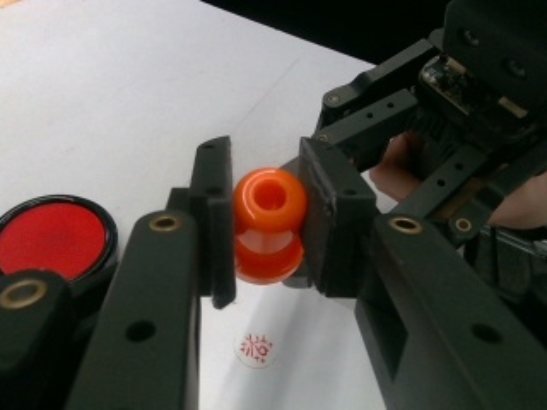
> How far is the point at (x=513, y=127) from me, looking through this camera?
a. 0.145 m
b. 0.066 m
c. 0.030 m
a.
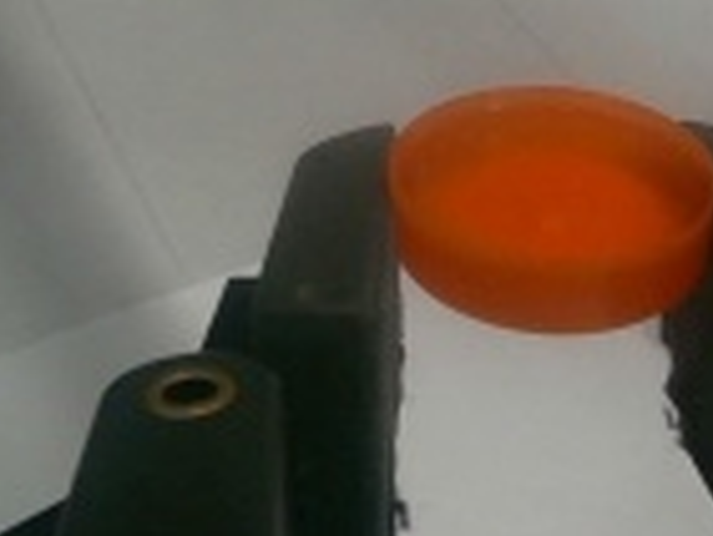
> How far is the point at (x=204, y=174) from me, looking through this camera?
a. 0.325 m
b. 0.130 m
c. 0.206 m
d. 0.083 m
c.
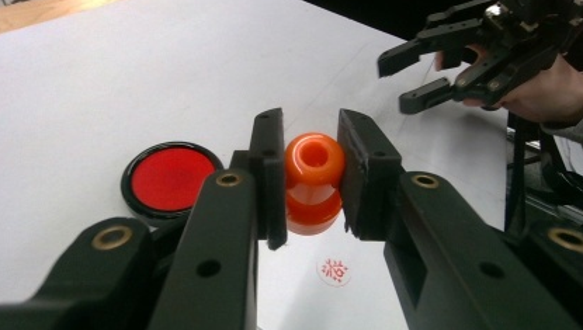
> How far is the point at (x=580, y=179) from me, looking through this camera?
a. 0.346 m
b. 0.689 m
b.
